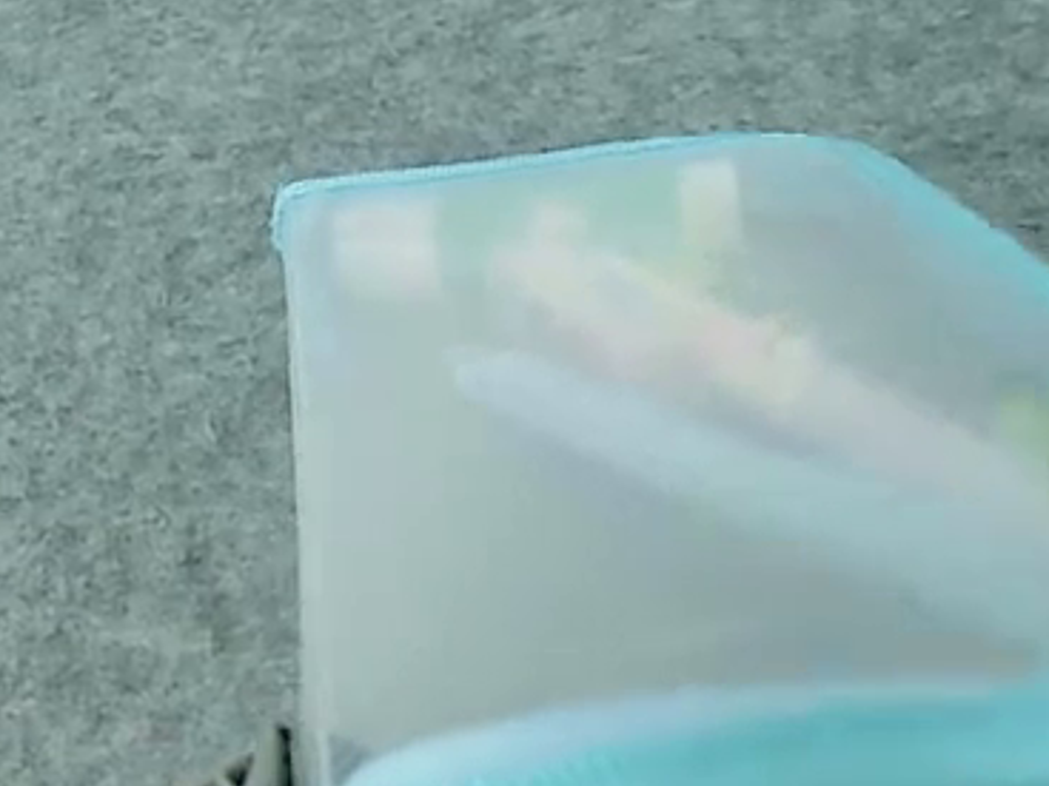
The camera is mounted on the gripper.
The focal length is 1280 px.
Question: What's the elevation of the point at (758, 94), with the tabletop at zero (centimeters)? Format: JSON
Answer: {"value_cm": 0.0}

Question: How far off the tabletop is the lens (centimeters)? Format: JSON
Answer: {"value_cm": 19.7}

